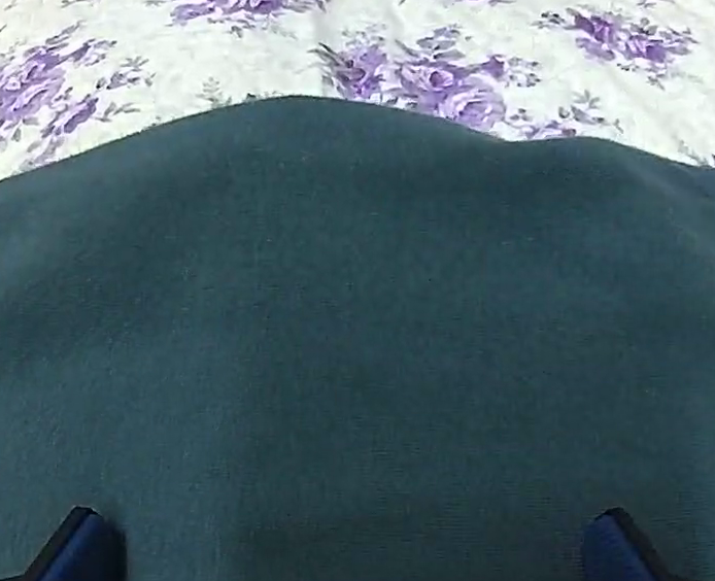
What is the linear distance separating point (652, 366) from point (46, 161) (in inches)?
7.12

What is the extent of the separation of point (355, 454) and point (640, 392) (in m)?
0.059

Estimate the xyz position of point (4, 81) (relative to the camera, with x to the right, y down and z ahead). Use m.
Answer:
(-0.144, -0.090, 0.223)

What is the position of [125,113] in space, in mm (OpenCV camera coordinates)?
(-74, -58, 190)

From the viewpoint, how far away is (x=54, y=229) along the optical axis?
0.134 metres

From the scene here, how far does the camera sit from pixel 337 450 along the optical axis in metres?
0.111

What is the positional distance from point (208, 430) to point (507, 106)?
14.9cm

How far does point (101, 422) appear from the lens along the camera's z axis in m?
0.114

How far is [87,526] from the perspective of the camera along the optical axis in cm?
9.5

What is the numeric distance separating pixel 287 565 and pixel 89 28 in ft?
0.761

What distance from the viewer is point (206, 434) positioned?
112 mm

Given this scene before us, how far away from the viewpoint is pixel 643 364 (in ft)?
0.401

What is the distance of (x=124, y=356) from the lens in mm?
122

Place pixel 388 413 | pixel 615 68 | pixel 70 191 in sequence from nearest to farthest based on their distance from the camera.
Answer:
1. pixel 388 413
2. pixel 70 191
3. pixel 615 68

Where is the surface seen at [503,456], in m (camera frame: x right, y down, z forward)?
(0.027, 0.030, 0.112)

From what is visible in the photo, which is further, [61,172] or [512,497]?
[61,172]

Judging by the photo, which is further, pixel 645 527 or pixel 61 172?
pixel 61 172

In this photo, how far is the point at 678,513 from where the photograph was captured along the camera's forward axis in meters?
0.105

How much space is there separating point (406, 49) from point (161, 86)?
0.090m

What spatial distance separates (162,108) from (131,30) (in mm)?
65

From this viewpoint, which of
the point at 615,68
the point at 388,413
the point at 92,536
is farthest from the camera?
the point at 615,68

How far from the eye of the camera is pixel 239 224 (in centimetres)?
13.6

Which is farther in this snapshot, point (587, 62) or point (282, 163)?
point (587, 62)
